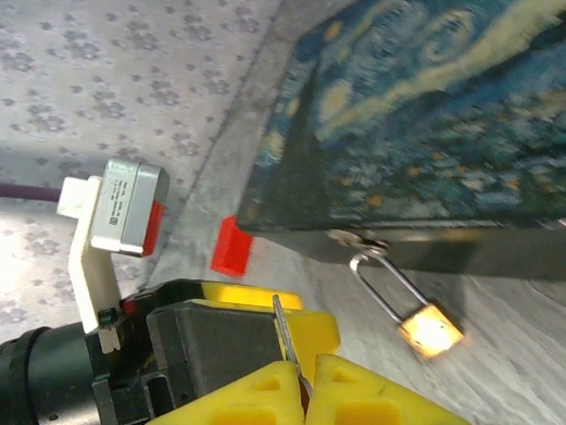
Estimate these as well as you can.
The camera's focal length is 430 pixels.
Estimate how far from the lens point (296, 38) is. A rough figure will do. 59 centimeters.
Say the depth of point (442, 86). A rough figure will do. 20 centimeters.
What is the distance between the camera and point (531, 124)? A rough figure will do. 16 centimeters.
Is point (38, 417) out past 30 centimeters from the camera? No.
